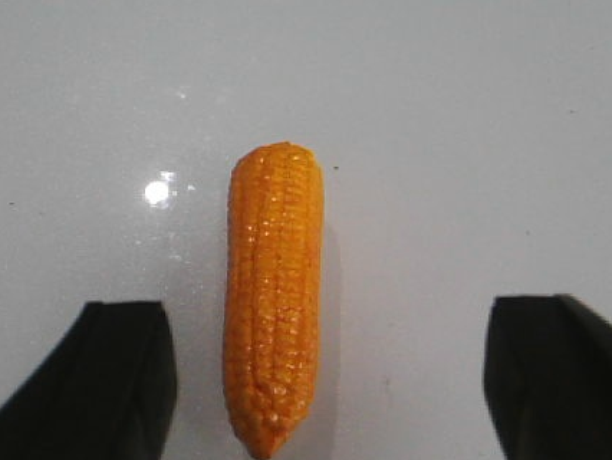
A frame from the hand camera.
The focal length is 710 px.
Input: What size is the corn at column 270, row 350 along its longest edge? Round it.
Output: around 0.13 m
